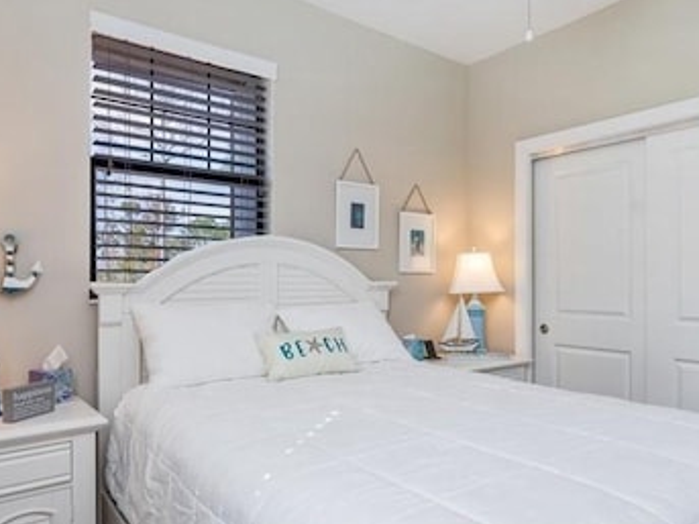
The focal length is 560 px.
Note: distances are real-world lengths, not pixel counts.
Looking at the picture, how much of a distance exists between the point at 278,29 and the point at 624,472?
2688 millimetres

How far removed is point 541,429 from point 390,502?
2.19ft

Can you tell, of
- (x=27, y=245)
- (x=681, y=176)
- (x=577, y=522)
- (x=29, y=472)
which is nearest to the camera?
(x=577, y=522)

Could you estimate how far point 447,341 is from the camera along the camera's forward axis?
3482 mm

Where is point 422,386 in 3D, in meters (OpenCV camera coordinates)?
(0.29, 0.48, 2.13)

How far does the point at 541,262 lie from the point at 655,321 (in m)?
0.79

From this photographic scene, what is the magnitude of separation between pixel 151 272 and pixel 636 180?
2.55 metres

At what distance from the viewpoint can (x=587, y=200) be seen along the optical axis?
10.7 feet

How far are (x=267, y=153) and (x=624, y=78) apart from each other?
1953 mm

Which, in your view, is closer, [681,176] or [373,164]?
[681,176]

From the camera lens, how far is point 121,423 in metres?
2.00

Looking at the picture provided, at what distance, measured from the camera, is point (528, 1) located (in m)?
3.06

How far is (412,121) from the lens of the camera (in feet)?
11.9

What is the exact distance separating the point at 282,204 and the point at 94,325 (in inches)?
43.7

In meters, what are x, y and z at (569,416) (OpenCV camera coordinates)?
(0.66, 0.47, 1.64)

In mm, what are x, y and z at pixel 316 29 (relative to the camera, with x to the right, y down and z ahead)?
(-177, -1292, 3193)

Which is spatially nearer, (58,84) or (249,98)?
(58,84)

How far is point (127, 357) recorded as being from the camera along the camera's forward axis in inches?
92.6

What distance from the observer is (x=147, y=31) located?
2603mm

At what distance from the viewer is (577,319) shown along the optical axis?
3.28 metres

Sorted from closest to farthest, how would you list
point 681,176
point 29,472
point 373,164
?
point 29,472 → point 681,176 → point 373,164

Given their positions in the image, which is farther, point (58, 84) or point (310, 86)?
point (310, 86)

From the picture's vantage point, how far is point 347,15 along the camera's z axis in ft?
10.8
